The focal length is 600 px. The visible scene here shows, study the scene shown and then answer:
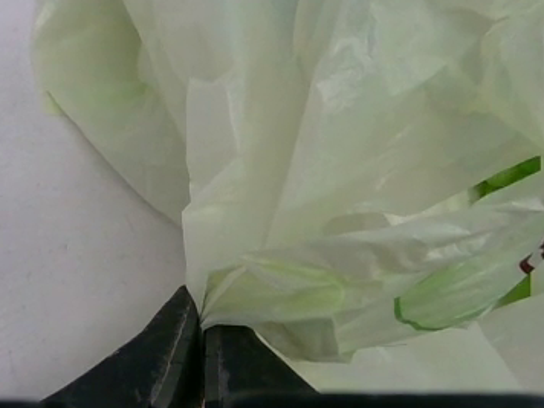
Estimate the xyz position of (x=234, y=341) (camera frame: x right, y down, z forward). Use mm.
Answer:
(-7, 24, 103)

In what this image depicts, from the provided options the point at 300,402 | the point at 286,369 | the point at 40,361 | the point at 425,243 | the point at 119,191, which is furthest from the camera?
the point at 119,191

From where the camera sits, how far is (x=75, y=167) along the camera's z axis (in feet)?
0.785

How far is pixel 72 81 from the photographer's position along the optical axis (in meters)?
0.241

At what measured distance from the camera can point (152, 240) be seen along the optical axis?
246mm

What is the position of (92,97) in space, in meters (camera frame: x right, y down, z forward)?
(-0.073, -0.044, 0.241)

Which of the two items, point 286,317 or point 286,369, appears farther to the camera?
point 286,317

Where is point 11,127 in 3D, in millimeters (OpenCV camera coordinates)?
(-103, -30, 231)

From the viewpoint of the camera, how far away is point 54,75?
241mm

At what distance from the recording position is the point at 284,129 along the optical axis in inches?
5.17

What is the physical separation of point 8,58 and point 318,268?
18.7cm

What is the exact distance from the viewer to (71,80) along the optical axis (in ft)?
0.791

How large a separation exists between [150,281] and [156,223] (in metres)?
0.026

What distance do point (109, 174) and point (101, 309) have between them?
57 mm

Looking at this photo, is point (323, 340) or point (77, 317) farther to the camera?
point (77, 317)

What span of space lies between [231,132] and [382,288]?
1.79 inches

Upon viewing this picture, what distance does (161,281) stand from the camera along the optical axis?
24.3 cm

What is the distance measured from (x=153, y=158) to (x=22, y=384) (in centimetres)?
9.8

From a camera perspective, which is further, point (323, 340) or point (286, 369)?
point (323, 340)

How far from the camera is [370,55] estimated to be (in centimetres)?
12.7

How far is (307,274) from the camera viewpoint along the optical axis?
0.372 feet

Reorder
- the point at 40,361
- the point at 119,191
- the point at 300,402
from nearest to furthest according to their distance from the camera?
the point at 300,402 → the point at 40,361 → the point at 119,191

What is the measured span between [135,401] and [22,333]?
0.497 ft
